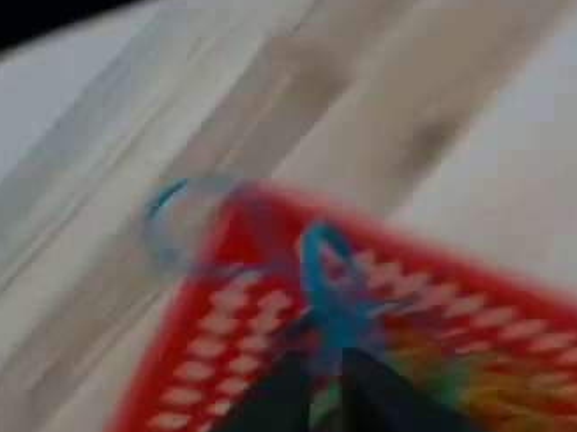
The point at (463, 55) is 0.0 centimeters above the table.
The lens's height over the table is 18.5 centimeters.
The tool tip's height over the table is 7.5 centimeters.
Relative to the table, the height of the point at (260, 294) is 2.0 centimeters.
